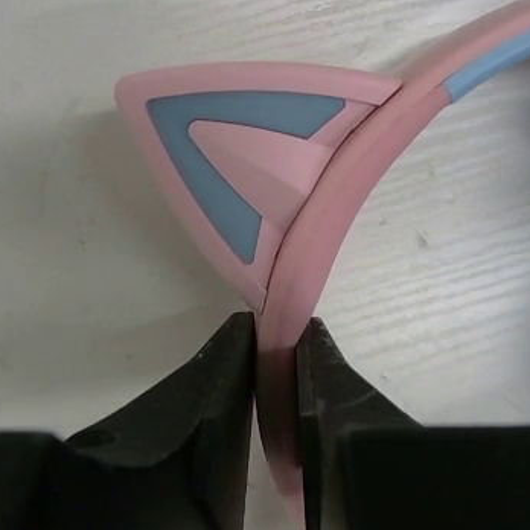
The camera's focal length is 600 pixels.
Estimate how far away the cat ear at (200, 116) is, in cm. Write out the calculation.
True span ≈ 4.3 cm
Edge pixels: (135, 75), (313, 186)
Span in pixels = √((313 - 135)² + (186 - 75)²) = 210 px
Depth = focal length · true span / span in pixels = 600 · 4.3 / 210 = 12.3 cm
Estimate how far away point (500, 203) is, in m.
0.17
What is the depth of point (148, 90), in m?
0.12
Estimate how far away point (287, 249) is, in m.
0.13
